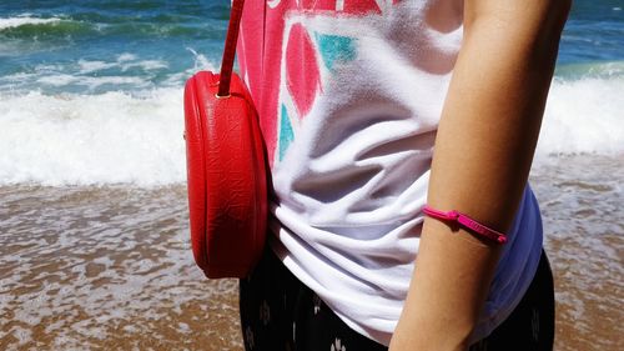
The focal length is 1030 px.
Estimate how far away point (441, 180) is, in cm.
84.8
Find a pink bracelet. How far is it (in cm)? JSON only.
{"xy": [466, 224], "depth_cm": 83.2}
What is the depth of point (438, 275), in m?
0.844
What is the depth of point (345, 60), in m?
0.953
